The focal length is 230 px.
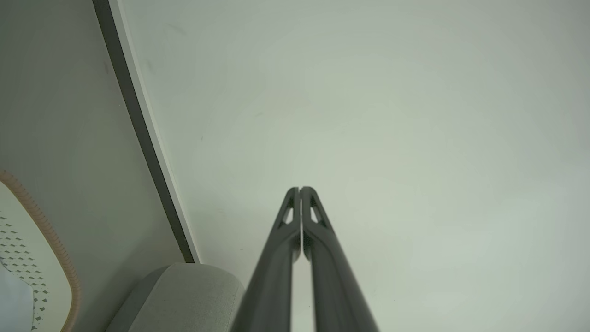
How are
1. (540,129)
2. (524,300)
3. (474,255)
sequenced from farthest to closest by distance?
(524,300)
(474,255)
(540,129)

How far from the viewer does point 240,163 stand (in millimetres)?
697

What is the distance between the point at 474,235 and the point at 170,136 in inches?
42.82

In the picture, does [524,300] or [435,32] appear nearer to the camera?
[435,32]

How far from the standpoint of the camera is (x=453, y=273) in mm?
915

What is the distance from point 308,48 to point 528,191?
0.82 meters

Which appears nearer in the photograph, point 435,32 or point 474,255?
point 435,32

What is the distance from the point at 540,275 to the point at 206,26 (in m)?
1.53

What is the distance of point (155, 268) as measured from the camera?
0.75 meters

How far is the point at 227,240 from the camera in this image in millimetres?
879

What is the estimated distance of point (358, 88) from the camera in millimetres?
574

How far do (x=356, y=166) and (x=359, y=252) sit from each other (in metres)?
0.39

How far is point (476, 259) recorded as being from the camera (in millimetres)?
867

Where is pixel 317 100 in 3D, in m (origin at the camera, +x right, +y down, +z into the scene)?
(0.059, -0.201, 0.592)

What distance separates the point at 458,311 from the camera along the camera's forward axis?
3.482 ft

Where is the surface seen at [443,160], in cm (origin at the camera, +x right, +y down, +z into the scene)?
(44.3, -4.7, 66.4)

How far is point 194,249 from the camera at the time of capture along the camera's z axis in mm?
900

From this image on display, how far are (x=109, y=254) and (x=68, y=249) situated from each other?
0.387 ft

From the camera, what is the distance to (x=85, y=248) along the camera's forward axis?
50.5 centimetres

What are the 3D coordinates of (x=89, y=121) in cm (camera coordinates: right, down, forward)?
(-48.3, -12.9, 50.4)

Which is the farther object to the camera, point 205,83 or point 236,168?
point 236,168

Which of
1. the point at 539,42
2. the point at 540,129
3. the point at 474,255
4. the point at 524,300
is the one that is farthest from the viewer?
the point at 524,300

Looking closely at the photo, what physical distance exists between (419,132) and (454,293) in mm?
835
